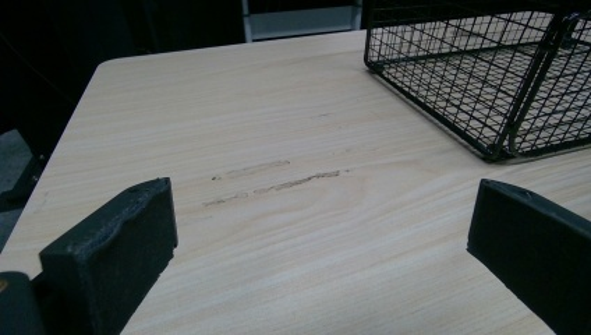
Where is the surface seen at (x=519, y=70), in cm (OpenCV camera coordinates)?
(26.6, -11.6, 35.7)

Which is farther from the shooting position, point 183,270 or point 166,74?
point 166,74

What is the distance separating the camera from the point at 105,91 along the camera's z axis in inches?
14.43

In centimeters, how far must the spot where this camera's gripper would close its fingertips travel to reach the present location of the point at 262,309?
7.3

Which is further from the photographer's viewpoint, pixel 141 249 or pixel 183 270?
pixel 183 270

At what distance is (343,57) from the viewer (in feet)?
1.387

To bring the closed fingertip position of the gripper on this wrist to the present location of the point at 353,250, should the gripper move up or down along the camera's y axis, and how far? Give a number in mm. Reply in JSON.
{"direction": "down", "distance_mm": 39}

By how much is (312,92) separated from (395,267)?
8.91 inches

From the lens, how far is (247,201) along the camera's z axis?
204 millimetres

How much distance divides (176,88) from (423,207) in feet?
1.004

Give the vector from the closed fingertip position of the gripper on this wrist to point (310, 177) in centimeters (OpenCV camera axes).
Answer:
(0.1, 0.0, 10.8)

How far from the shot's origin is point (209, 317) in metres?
0.143

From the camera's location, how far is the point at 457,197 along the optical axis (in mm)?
199

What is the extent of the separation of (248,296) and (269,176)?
0.094m

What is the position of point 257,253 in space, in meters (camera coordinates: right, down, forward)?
(-0.022, 0.048, 0.171)

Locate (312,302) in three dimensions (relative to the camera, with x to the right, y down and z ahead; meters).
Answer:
(0.008, 0.065, 0.147)

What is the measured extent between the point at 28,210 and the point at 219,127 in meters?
0.152

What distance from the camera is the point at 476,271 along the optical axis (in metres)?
0.156

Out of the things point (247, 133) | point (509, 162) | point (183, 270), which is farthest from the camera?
point (247, 133)

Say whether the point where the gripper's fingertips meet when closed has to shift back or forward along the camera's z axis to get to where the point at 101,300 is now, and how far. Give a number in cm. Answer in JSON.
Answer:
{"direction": "back", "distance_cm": 5.7}

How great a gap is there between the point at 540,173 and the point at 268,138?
208mm

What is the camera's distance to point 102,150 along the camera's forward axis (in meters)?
0.263

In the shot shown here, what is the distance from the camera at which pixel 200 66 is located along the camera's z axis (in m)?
0.419

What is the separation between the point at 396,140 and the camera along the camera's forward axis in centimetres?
25.5

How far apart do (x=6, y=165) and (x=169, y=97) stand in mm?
1574

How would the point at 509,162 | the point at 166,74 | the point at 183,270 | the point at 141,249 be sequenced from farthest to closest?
the point at 166,74 → the point at 509,162 → the point at 183,270 → the point at 141,249

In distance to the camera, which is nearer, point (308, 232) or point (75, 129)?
point (308, 232)
